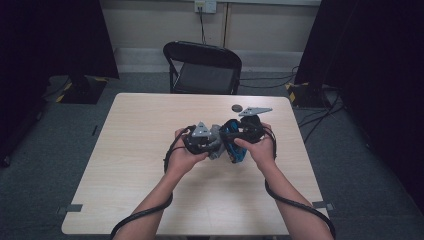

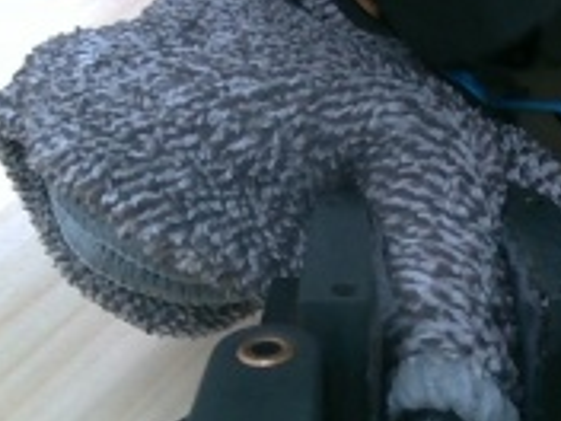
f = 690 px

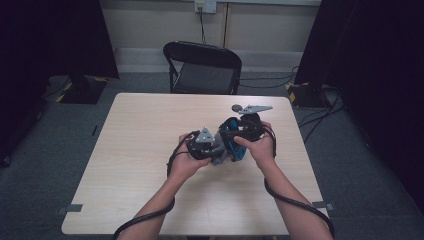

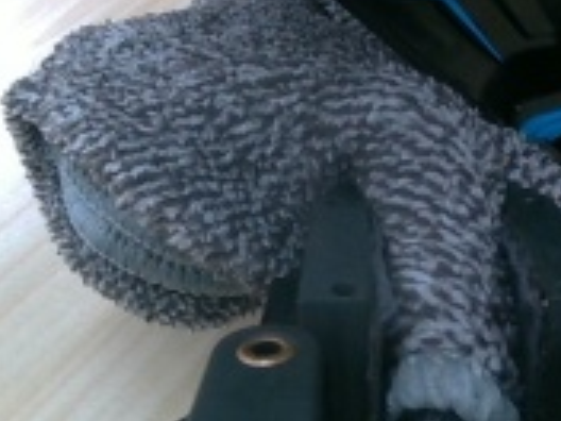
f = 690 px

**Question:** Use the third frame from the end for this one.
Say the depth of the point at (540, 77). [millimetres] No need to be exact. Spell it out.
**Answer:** one hundred nine millimetres

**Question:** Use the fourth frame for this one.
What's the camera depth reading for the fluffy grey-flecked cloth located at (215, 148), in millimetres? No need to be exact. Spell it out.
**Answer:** ninety-two millimetres

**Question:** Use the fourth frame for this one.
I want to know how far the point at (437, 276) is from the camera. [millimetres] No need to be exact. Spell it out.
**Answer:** eighty millimetres

